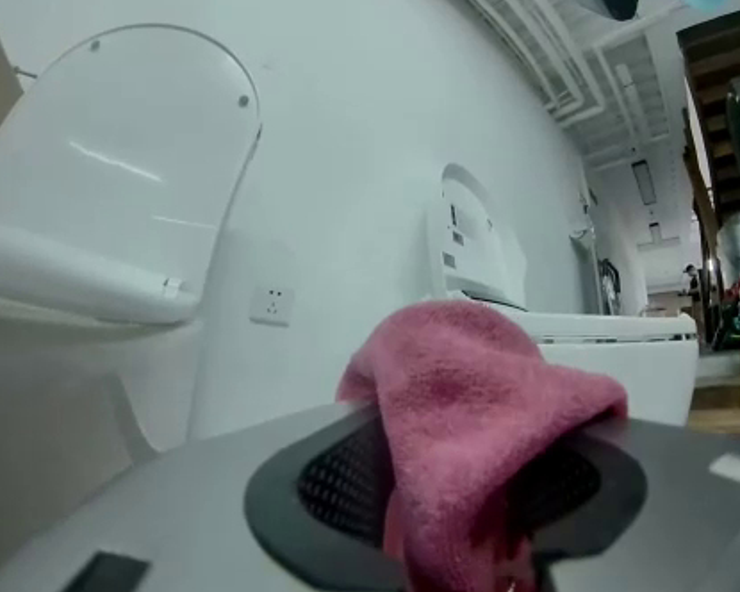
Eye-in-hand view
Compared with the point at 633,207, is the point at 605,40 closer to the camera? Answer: yes
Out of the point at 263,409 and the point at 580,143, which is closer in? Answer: In the comparison between the point at 263,409 and the point at 580,143, the closer to the camera is the point at 263,409.
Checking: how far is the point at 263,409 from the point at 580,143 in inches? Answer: The vector from the point at 263,409 to the point at 580,143 has a length of 140.1 inches.
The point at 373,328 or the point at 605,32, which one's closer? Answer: Of the two, the point at 605,32 and the point at 373,328, the one nearest the camera is the point at 373,328.
